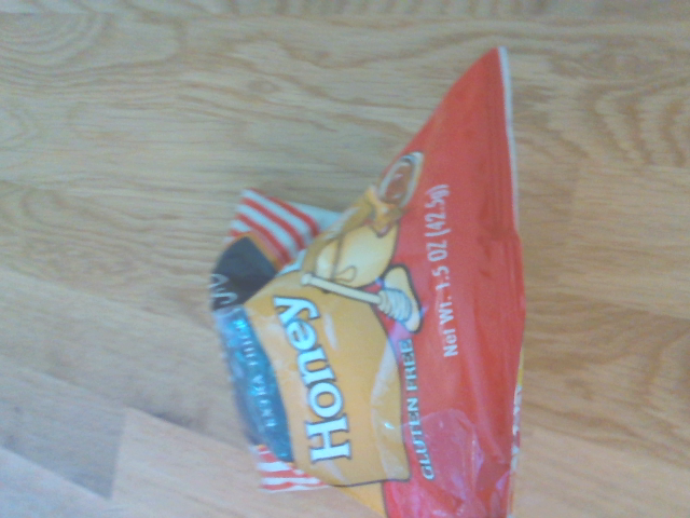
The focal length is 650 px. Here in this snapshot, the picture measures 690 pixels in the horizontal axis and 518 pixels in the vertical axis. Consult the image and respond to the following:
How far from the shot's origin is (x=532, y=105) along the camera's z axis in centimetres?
24.4

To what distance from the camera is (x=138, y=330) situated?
331 millimetres

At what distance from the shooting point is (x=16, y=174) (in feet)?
1.250

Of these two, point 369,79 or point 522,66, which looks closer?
point 522,66

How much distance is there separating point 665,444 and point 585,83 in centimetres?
12.7

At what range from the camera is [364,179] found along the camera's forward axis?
0.275 metres

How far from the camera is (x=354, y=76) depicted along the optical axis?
279 mm

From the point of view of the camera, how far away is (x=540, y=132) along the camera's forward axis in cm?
24.2

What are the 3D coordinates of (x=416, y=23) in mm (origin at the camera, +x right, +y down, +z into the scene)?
(29, -96, 267)

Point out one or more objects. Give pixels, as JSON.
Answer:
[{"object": "bag", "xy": [410, 357]}]

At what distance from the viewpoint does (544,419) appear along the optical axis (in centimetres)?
23.8

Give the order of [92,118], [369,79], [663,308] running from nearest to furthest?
1. [663,308]
2. [369,79]
3. [92,118]

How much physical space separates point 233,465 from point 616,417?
0.546 ft

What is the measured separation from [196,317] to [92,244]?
8.0 centimetres

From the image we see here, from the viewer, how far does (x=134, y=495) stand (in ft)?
1.067

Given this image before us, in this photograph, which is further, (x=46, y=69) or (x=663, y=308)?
(x=46, y=69)

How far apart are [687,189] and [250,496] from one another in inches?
8.51

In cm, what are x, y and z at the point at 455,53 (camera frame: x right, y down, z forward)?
(4.4, -8.2, 25.8)
